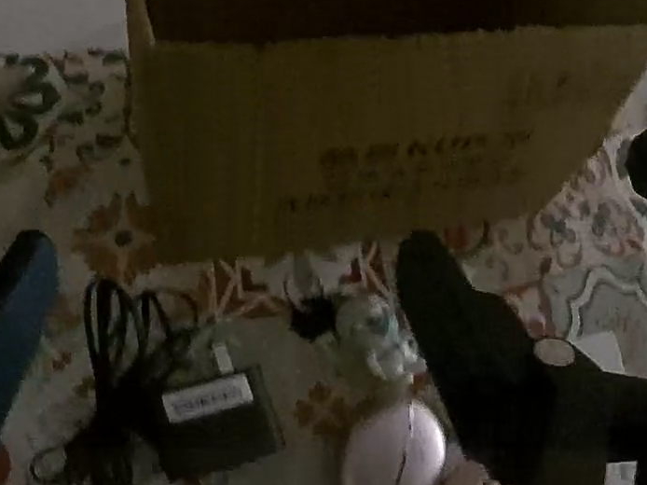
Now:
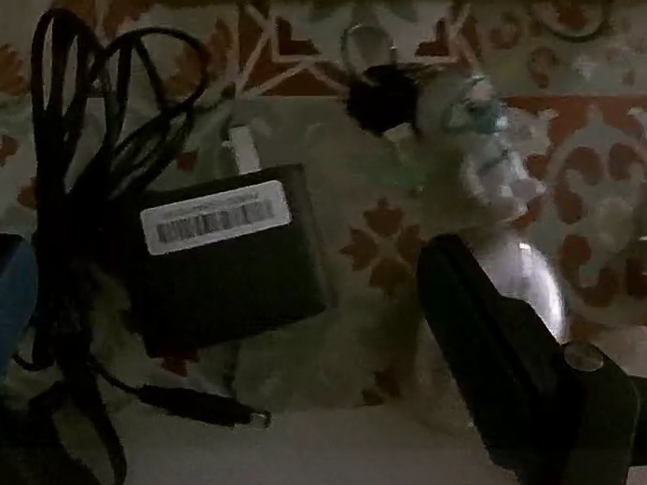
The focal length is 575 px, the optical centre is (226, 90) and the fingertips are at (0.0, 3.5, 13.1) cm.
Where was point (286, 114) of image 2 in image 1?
[250, 331]
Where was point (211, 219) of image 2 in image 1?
[205, 399]
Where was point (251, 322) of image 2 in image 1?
[234, 459]
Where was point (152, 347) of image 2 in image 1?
[171, 478]
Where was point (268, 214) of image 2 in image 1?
[239, 395]
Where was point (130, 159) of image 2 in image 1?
[151, 366]
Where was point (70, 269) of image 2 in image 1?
[120, 433]
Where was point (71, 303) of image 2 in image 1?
[120, 454]
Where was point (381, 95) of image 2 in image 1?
[310, 318]
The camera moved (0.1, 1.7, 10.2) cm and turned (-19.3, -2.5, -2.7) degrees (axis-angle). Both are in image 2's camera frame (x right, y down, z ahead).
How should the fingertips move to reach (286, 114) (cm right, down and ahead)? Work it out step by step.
In image 1: (250, 331)
Lens distortion: significant, but it mostly cancels in the depth
Corrected for the turn = (250, 331) rotated by (19.3, 2.5, 2.7) degrees = (266, 126)
Parallax in x = 266 - 286 = -20 px
Pixels from centre = 266 - 226 = 40 px
Depth = (focal length * move right - pixels from centre * move ahead) / parallax = (575 * 0.1 - 40 * 10.2) / (-20) = (57.5 - 408) / (-20) = -350.5 / (-20) = 17.5 cm
Right of the camera = (x - centre x) * depth / focal length = (286 - 226) * 17.5 / 575 = 1.8 cm
Down from the camera = (y - centre y) * depth / focal length = (114 - 90) * 17.5 / 575 = 0.7 cm
From the fingertips = (right, down, depth) - fingertips = (1.8, 0.7, 17.5) - (0.0, 3.5, 13.1) = (1.8, -2.8, 4.4) cm
Between the fingers? no
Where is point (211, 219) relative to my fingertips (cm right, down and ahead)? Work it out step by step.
In image 1: (205, 399)
Lens distortion: too large to triangulate
Estimated depth ≈ 14.1 cm
Right of the camera = (x - centre x) * depth / focal length = (211 - 226) * 14.1 / 575 = -0.4 cm
Down from the camera = (y - centre y) * depth / focal length = (219 - 90) * 14.1 / 575 = 3.2 cm
From the fingertips = (right, down, depth) - fingertips = (-0.4, 3.2, 14.1) - (0.0, 3.5, 13.1) = (-0.4, -0.3, 1.0) cm
Between the fingers? maybe
